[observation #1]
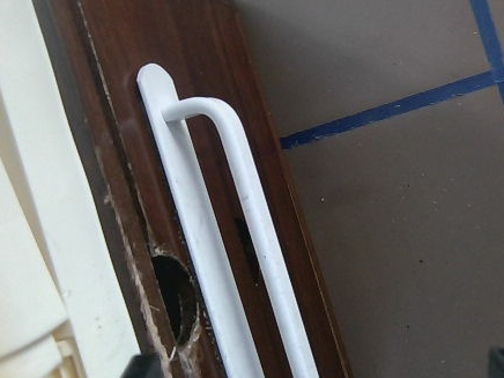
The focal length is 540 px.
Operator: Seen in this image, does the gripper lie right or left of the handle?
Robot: right
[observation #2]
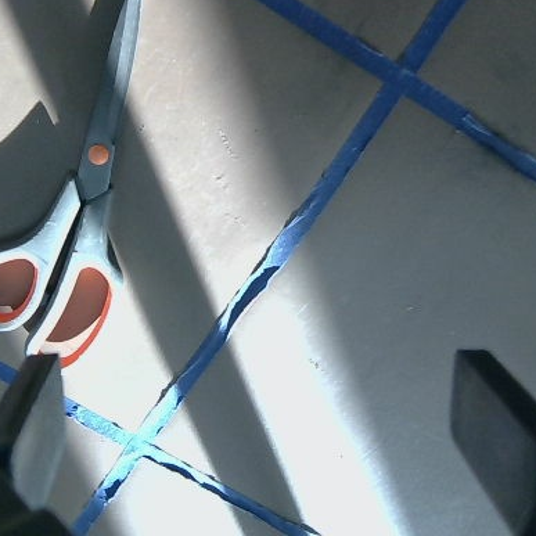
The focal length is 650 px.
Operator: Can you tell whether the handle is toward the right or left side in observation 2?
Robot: left
